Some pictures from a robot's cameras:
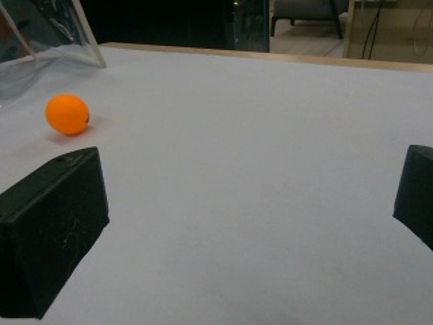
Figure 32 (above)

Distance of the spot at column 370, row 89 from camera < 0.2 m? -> no
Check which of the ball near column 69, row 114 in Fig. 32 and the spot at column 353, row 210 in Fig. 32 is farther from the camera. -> the ball near column 69, row 114 in Fig. 32
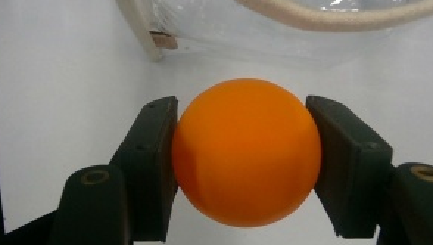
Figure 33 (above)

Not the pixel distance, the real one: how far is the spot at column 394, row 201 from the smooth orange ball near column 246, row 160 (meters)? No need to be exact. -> 0.04 m
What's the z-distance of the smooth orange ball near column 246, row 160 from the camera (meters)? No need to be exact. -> 0.08 m
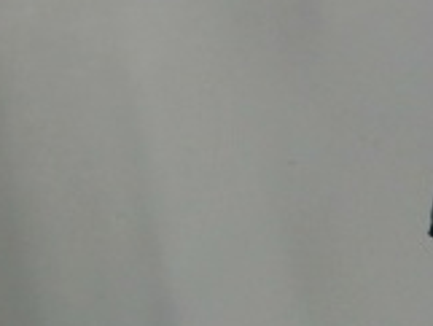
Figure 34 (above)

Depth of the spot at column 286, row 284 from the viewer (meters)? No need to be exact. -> 0.27 m
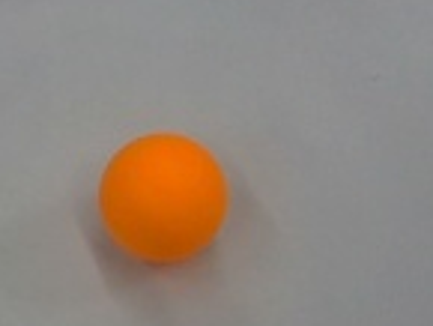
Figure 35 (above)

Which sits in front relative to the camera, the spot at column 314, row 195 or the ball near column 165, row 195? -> the ball near column 165, row 195
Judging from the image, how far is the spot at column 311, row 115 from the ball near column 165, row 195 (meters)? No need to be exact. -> 0.08 m
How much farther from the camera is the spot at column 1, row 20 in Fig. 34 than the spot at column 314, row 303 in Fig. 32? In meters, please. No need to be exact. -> 0.11 m
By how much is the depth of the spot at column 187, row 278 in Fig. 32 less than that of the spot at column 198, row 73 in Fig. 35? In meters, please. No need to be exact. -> 0.11 m
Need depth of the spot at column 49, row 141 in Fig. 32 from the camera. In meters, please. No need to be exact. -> 0.30 m
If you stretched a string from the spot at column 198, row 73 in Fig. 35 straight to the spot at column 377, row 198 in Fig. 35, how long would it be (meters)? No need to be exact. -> 0.08 m
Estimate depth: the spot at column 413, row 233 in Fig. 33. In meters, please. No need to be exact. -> 0.06 m
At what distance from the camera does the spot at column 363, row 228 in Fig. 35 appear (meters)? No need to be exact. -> 0.22 m
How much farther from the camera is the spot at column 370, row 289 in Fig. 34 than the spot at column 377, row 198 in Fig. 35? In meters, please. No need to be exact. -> 0.05 m
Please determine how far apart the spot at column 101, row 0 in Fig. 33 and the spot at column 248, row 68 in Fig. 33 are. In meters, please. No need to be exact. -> 0.15 m
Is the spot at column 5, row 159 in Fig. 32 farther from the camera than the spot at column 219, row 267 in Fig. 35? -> yes
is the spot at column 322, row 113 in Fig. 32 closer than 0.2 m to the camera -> no
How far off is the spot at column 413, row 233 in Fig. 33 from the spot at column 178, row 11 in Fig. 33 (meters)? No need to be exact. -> 0.27 m
